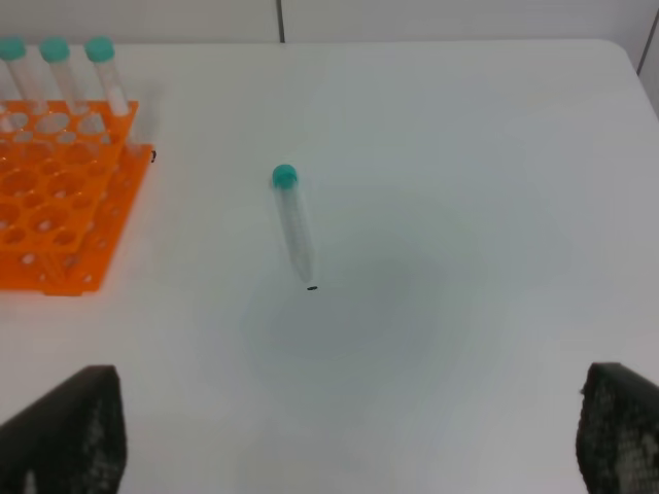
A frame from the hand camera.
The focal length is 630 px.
[request] Checking: how far is pixel [580, 168] from my camera right now? Answer in a sentence.
[reply] The camera sees pixel [580, 168] at a depth of 55.0 cm.
[request] Compared with pixel [520, 97], is pixel [278, 447] closer to the camera?
[reply] yes
[request] How far away does pixel [256, 262] sit from the point where this was shot? Answer in a sentence.
[reply] Pixel [256, 262] lies at roughly 48.8 cm from the camera.
[request] Measure pixel [413, 276] to pixel [278, 447], straight line. Answer in a sentence.
[reply] From pixel [413, 276] to pixel [278, 447] it is 16.3 cm.
[request] Looking at this photo, what's the depth of pixel [219, 446]? Answer in a sentence.
[reply] The distance between the lens and pixel [219, 446] is 39.2 cm.
[request] How far off is pixel [366, 297] from whoever took this picture? Answer in a sentence.
[reply] Relative to the camera, pixel [366, 297] sits at a depth of 46.4 cm.
[request] What is the depth value of pixel [413, 276]? Answer in a sentence.
[reply] In camera coordinates, pixel [413, 276] has a depth of 47.5 cm.
